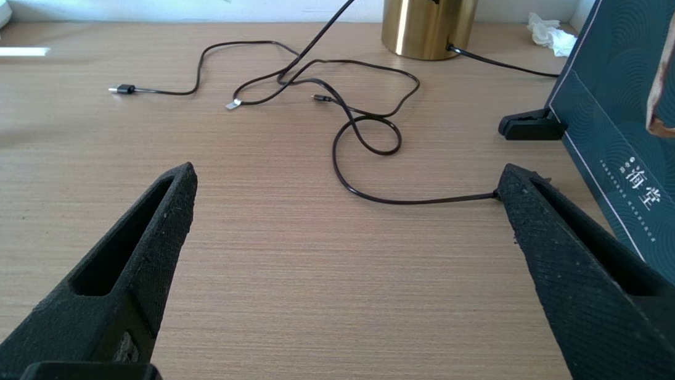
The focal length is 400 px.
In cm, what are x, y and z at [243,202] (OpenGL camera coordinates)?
(-8.8, -1.1, -37.0)

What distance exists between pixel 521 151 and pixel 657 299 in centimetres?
38.6

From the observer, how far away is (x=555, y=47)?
56.1cm

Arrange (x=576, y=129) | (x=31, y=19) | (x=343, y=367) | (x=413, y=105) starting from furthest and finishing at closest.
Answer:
(x=31, y=19) → (x=413, y=105) → (x=576, y=129) → (x=343, y=367)

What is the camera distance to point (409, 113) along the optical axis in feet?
1.538

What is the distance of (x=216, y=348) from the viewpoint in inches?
10.84

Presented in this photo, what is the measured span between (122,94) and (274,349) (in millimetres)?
382

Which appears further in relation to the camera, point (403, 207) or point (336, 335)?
point (403, 207)

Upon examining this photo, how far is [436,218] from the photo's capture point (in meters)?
0.363

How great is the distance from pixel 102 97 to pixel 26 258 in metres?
0.238

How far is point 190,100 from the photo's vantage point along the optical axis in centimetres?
47.8

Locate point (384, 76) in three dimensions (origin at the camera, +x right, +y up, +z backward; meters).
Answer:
(0.061, 0.149, -0.522)

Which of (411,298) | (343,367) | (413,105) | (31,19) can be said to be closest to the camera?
(343,367)

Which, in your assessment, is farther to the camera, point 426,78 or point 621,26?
point 426,78

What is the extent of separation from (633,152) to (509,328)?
7.40 inches

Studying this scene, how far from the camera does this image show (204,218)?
0.355 meters

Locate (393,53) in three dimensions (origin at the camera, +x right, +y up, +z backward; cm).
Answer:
(7.8, 19.0, -55.9)

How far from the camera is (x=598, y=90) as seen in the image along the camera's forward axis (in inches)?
15.28

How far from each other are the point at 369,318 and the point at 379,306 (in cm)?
1.2

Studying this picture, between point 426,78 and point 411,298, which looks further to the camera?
point 426,78

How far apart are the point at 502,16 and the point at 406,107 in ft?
0.941

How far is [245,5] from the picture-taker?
606 millimetres

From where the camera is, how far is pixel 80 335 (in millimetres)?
63
